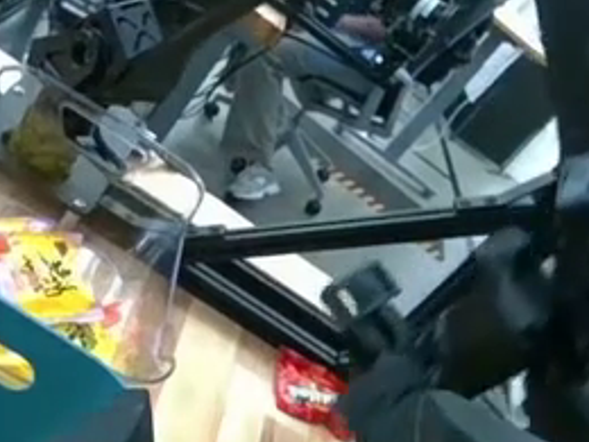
measured depth of the spot at (x=370, y=440): 45.7 centimeters
measured depth of the spot at (x=334, y=193): 335.2 centimeters
measured depth of the spot at (x=148, y=361): 53.6 centimeters
measured depth of the spot at (x=69, y=345): 33.0 centimeters
measured depth of the spot at (x=35, y=73): 57.1 centimeters
measured depth of the spot at (x=374, y=64): 183.8 centimeters
range to the spot at (x=35, y=60): 57.1 centimeters
dist the spot at (x=69, y=345) to the spot at (x=35, y=73): 31.2 centimeters
